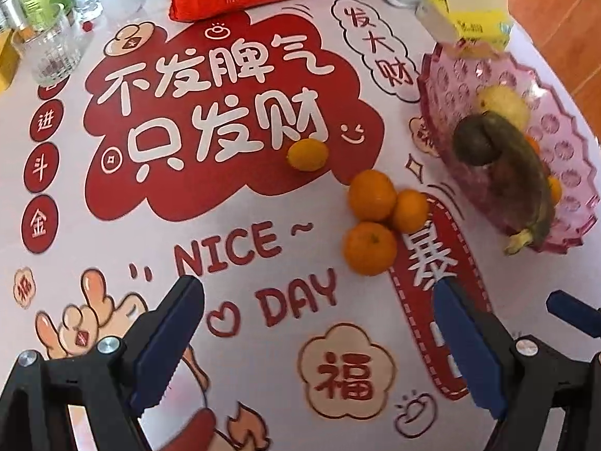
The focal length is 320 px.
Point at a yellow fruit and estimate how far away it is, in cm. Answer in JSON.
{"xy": [305, 154], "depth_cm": 28.7}
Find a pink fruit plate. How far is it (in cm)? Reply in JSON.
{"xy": [451, 81], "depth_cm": 34.3}
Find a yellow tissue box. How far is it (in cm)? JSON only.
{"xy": [468, 18], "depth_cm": 39.0}
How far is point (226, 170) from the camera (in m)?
0.29
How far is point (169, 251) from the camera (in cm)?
25.6
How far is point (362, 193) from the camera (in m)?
0.27
